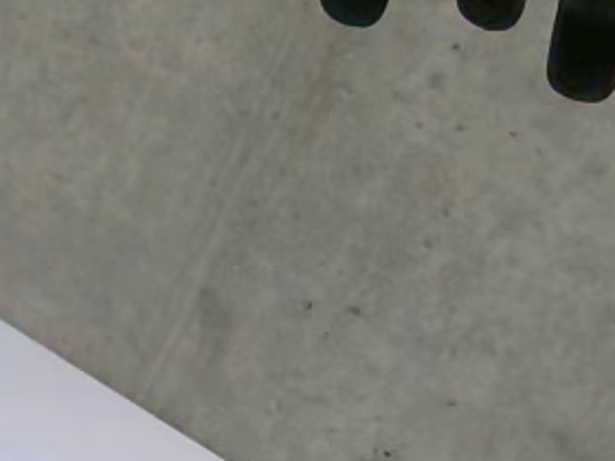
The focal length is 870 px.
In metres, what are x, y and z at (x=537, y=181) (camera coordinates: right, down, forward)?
(0.169, -0.036, 0.644)

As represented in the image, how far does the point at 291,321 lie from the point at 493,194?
0.623 ft

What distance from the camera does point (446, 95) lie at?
0.665 meters

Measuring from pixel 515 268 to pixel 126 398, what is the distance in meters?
0.349

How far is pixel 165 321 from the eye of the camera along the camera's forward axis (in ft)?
2.430

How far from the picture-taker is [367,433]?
68.6 cm

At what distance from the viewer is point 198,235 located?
0.730 m

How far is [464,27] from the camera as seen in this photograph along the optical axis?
661 millimetres

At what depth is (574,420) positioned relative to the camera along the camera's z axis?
636 millimetres

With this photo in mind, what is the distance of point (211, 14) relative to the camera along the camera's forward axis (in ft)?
2.375

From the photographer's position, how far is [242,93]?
0.717 metres

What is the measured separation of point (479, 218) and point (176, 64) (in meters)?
0.280

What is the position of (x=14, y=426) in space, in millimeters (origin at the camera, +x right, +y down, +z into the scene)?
(-218, 146, 634)

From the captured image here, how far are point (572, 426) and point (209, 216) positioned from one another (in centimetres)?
33.4

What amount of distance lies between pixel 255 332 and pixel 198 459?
0.379 feet

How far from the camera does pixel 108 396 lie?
0.738 metres

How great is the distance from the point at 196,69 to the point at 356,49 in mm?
136

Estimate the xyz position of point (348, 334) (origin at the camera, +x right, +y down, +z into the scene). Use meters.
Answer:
(0.033, 0.084, 0.690)
